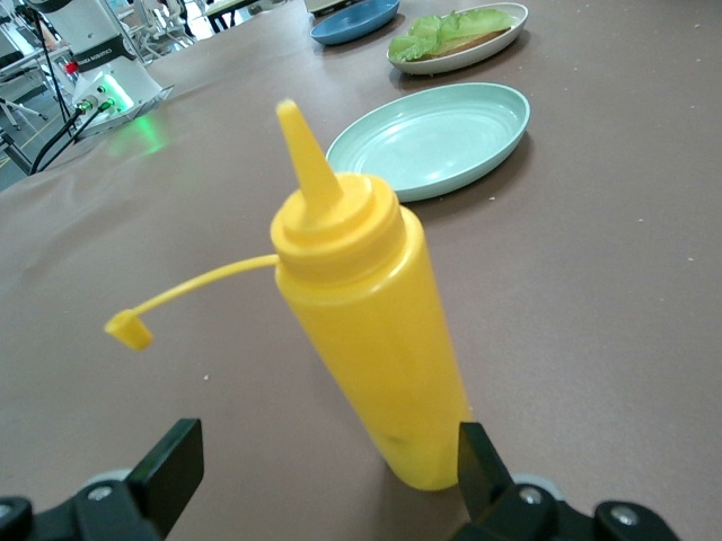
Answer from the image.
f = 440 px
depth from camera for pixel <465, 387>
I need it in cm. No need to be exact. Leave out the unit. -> 24
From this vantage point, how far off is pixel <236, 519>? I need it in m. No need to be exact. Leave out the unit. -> 0.23
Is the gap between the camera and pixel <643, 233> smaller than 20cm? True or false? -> false
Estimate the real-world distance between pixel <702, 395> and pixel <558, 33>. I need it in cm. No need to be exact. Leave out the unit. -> 52
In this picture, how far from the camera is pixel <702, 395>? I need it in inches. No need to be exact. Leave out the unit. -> 8
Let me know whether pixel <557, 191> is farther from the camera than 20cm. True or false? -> true
